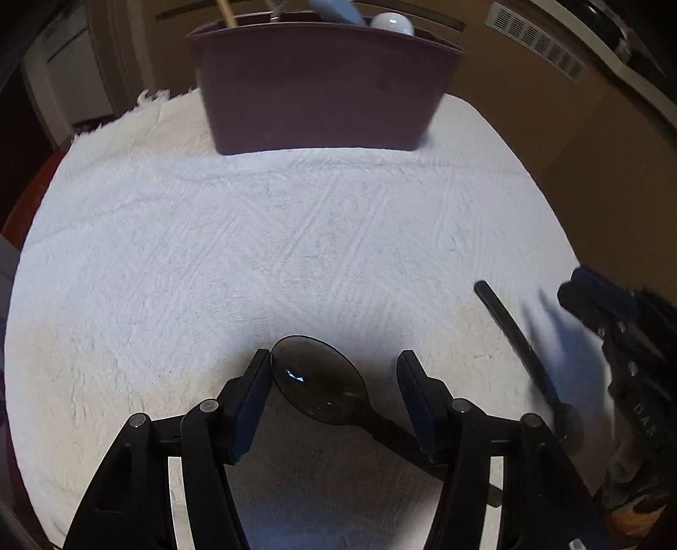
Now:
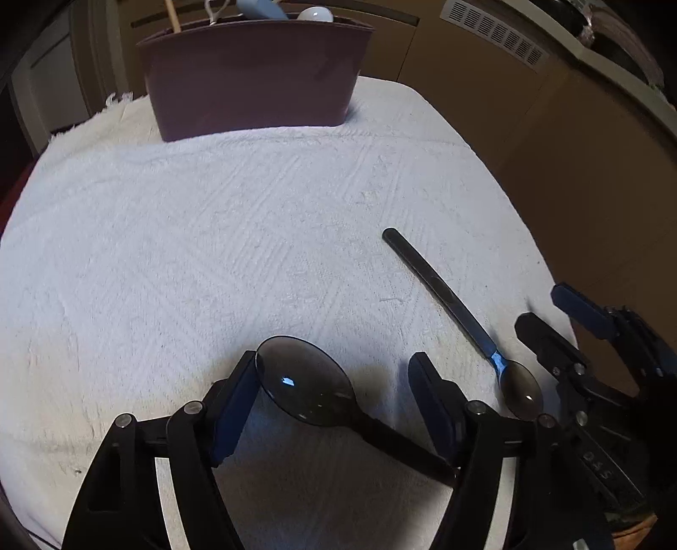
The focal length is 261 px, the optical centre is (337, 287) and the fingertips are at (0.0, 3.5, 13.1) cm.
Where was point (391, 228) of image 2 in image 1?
[482, 281]
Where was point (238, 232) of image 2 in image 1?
[336, 284]
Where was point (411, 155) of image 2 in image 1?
[487, 191]
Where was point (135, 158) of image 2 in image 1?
[185, 172]
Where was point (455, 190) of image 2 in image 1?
[528, 233]
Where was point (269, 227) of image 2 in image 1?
[369, 279]
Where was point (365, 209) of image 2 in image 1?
[457, 257]
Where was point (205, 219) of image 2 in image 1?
[294, 265]
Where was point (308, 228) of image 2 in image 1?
[408, 281]
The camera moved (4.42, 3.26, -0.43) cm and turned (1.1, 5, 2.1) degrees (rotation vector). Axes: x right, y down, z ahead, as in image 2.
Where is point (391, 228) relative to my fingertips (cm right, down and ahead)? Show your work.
In image 1: (482, 281)
Lens distortion: too large to triangulate
Depth ≈ 15.8 cm
Right of the camera ≈ 3.4 cm
Down from the camera ≈ -3.7 cm
From the fingertips = (right, down, depth) - fingertips = (3.4, -3.7, 15.8) - (0.0, 3.5, 13.1) = (3.4, -7.2, 2.7) cm
Would closing now pinch that exact spot? no
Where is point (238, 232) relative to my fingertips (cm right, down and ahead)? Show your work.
In image 1: (336, 284)
Lens distortion: too large to triangulate
Depth ≈ 14.0 cm
Right of the camera ≈ -5.6 cm
Down from the camera ≈ -3.2 cm
From the fingertips = (right, down, depth) - fingertips = (-5.6, -3.2, 14.0) - (0.0, 3.5, 13.1) = (-5.6, -6.7, 0.9) cm
Would closing now pinch that exact spot? no
